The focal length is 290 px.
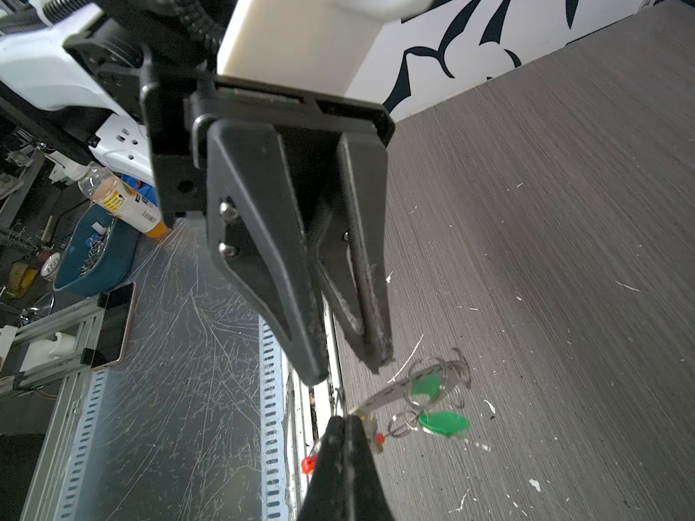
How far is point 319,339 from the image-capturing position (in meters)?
0.10

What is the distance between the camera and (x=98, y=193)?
0.58 meters

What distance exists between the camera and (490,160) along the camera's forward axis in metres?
0.50

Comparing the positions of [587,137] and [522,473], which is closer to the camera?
[522,473]

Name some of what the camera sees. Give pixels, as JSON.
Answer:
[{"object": "green key", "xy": [445, 423]}]

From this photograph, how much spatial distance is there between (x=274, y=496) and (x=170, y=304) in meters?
0.39

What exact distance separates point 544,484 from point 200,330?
53.0cm

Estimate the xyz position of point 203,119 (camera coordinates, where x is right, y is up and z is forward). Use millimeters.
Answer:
(-48, 44, 97)

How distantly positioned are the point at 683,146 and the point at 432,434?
0.50 meters

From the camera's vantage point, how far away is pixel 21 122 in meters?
0.30

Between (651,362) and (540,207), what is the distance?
0.21 metres

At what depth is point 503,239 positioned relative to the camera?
1.404 feet

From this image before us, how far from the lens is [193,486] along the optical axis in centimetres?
40.7

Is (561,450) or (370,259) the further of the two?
(561,450)

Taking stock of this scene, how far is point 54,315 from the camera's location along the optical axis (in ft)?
2.15

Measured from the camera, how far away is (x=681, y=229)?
14.33 inches

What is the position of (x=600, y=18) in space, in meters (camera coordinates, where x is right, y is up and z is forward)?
(0.502, 0.451, 0.593)
